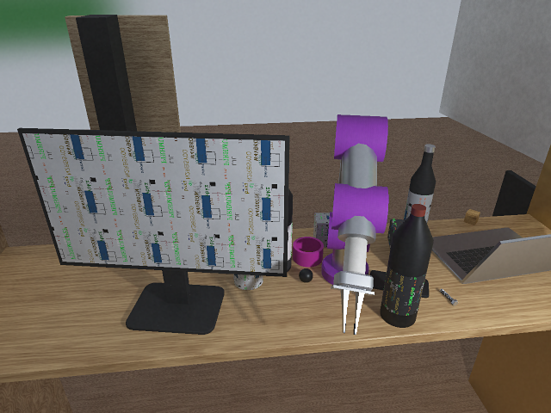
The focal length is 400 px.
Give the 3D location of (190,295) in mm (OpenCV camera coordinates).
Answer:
(-222, 233, 1048)

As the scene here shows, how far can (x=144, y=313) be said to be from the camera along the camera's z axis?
100.1cm

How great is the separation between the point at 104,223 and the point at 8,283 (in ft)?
1.454

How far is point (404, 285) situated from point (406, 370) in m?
1.277

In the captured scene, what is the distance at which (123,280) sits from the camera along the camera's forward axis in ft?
3.709

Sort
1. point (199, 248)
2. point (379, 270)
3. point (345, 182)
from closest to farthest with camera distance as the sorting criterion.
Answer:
point (345, 182) → point (199, 248) → point (379, 270)

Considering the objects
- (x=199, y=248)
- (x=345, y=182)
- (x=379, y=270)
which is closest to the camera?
(x=345, y=182)

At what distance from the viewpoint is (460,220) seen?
141.9 centimetres

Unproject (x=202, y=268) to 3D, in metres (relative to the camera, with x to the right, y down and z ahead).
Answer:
(-0.174, 0.149, 0.957)

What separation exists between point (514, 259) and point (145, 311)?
96.1 cm

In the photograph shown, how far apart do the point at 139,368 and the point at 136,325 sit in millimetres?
106

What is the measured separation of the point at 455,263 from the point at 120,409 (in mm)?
1553

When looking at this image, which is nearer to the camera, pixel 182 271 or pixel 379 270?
pixel 182 271

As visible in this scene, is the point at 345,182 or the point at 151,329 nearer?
the point at 345,182

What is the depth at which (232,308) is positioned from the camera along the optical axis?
3.383ft

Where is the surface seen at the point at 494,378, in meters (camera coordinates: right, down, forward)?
(0.939, 0.736, 1.715)

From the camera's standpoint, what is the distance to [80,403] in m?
1.813

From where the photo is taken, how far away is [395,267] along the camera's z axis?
0.908 m

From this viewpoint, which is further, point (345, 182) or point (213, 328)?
point (213, 328)

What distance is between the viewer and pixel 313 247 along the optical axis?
1.243 metres

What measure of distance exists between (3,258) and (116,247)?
20.97 inches

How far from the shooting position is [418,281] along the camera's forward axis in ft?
2.980

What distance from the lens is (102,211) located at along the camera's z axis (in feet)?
2.959
